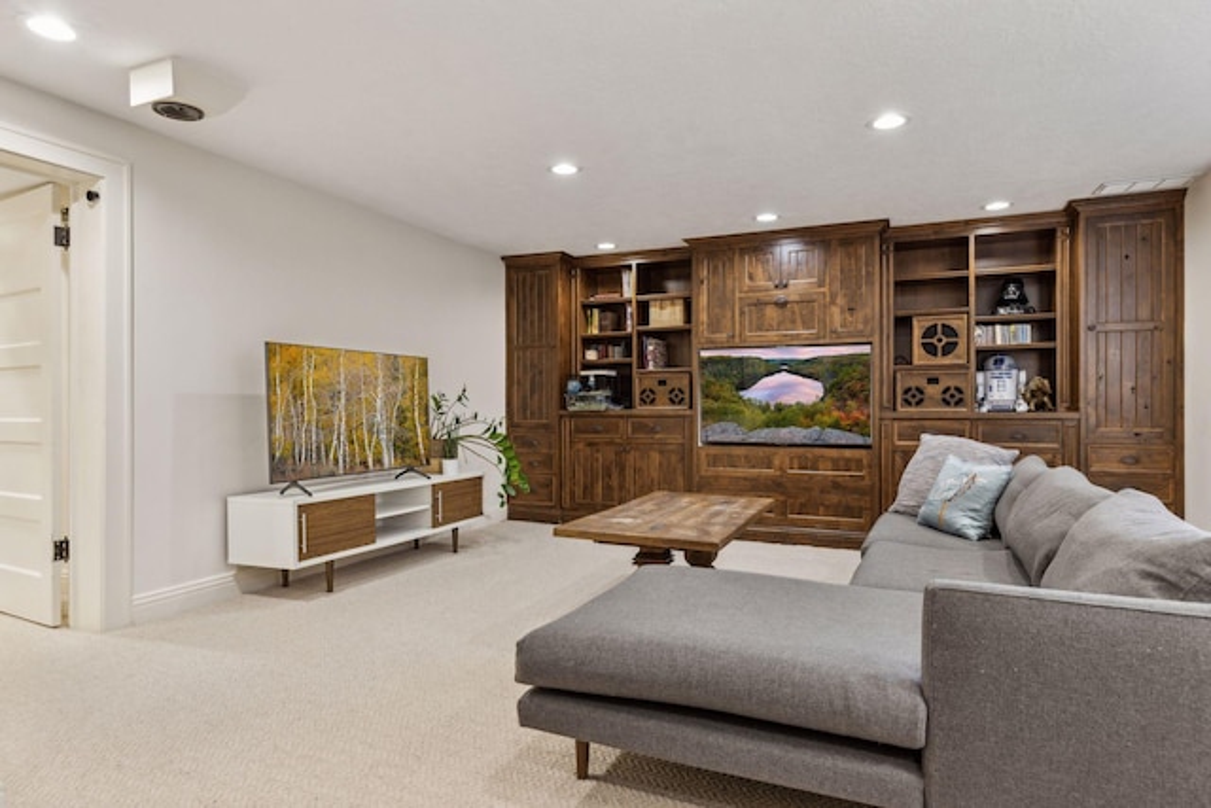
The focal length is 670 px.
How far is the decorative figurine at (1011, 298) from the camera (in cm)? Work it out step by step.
Opposite edges: (993, 310), (1034, 310)
Real span ≈ 30.4 cm
Span in the image = 1034 − 993 = 41 px
Depth = focal length × real span / span in the image = 670 × 30.4 / 41 = 496.8 cm
